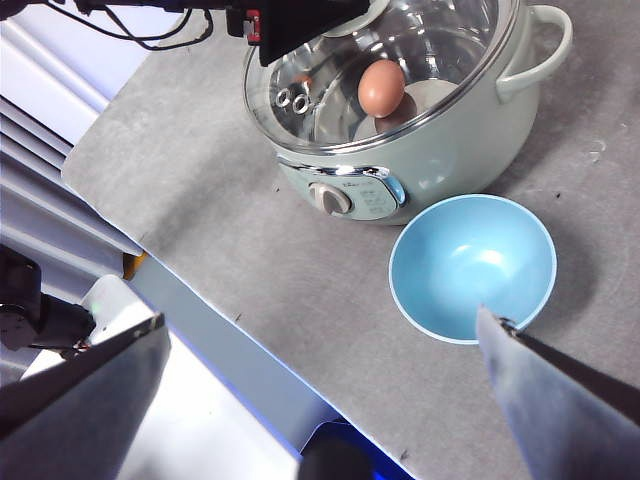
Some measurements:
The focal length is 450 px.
Checking: how far is the point at (206, 84) from my camera right now, in millimeters?
~714 mm
Could you estimate how far the point at (385, 421) is from the camera, in millimeters?
~367 mm
Can you see whether the point at (436, 270) or the point at (171, 459) is farther from the camera?
The point at (171, 459)
depth of the point at (404, 165)
(Unit: millimeters)
~339 mm
How far into the scene is the point at (137, 310), counting from the camera, in millimeters?
~558 mm
How much distance separates the camera from the point at (324, 216), in millimeters?
~492 mm
